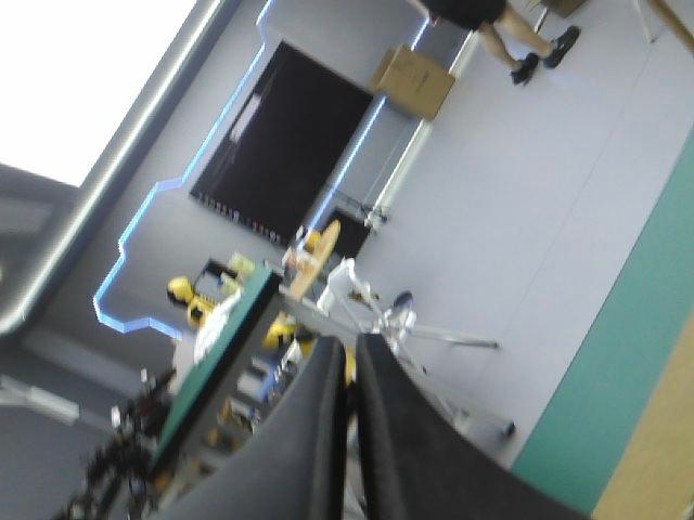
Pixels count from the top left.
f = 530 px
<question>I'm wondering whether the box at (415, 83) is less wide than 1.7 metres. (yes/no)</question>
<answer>Yes.</answer>
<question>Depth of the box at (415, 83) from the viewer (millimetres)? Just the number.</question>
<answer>5911</answer>
